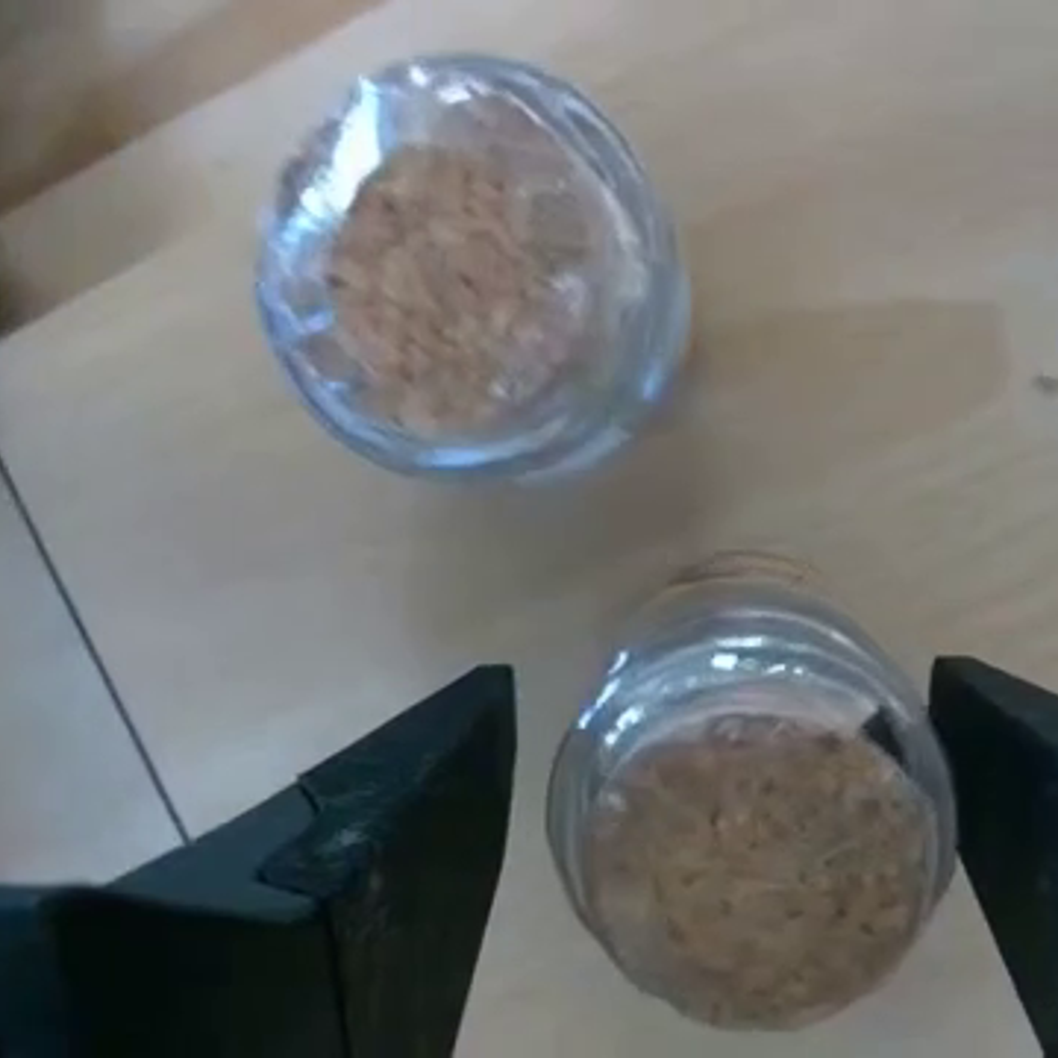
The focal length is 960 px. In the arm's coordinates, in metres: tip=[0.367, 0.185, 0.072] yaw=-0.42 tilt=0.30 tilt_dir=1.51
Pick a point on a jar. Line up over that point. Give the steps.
Jar: at (747, 783)
Where the gripper would land: (714, 702)
Error right in the image ≈ 0.004 m
Error up in the image ≈ 0.001 m
Image right, in the arm's axes = (cos(yaw), sin(yaw)) = (cos(-0.42), sin(-0.42)) = (0.913, -0.408)
Image up, in the arm's axes = (-sin(yaw), cos(yaw)) = (0.408, 0.913)
Move = error right × image right + error up × image up = 0.004 × (0.913, -0.408) + 0.001 × (0.408, 0.913) = (0.004, -0.001) m
Target = tip + move = (0.367, 0.185) + (0.004, -0.001) = (0.371, 0.184) m
Distance to move = √(0.004² + (-0.001)²) = 0.004 m
Lined up before the move (within 0.02 m)? 0.004 < 0.02, so yes
